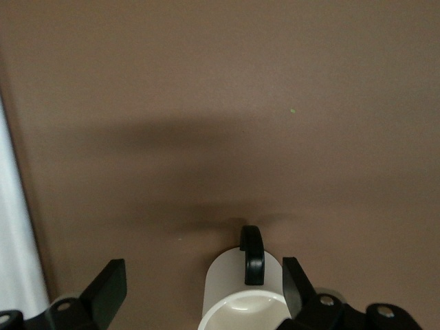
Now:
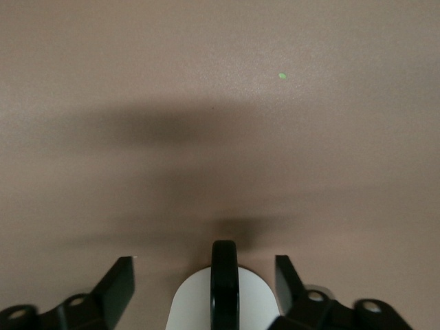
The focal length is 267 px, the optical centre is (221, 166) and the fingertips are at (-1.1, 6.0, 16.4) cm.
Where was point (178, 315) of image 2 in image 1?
[213, 287]
